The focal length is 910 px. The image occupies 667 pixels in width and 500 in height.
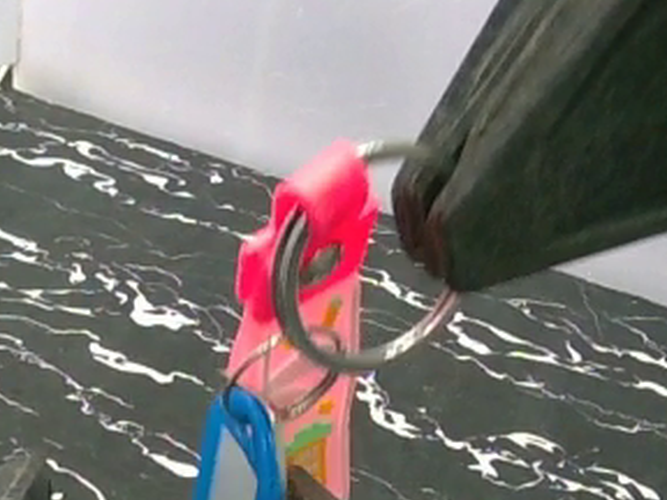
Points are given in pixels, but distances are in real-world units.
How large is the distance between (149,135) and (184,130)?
4.0 centimetres

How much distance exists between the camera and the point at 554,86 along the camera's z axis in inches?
4.40

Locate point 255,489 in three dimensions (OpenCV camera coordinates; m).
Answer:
(-0.010, 0.032, 0.119)

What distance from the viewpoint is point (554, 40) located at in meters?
0.11

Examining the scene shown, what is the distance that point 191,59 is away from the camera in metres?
0.79

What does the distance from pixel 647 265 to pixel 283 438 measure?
652mm

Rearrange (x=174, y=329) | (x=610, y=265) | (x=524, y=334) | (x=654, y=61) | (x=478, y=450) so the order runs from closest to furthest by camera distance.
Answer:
(x=654, y=61), (x=478, y=450), (x=174, y=329), (x=524, y=334), (x=610, y=265)

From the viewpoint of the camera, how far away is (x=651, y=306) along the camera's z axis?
0.67 meters

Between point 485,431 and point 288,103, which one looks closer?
point 485,431

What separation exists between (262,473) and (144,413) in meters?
0.34

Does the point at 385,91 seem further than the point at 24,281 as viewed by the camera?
Yes

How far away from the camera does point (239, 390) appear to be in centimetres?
12.1

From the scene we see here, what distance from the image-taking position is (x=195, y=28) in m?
0.78

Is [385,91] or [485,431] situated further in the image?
[385,91]

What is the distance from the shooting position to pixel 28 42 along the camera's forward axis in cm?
84.4

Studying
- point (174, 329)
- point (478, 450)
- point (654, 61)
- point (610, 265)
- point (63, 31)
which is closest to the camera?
point (654, 61)

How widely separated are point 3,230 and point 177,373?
0.18 meters

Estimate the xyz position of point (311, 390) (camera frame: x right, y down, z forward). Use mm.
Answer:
(-3, 18, 120)

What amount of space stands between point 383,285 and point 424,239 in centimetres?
50.0

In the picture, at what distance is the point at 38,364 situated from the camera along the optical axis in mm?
463

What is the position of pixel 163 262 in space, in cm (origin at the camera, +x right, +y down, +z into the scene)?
(-11.0, 0.8, 58.5)

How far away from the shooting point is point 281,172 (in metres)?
0.75

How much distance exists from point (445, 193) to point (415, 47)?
626 millimetres
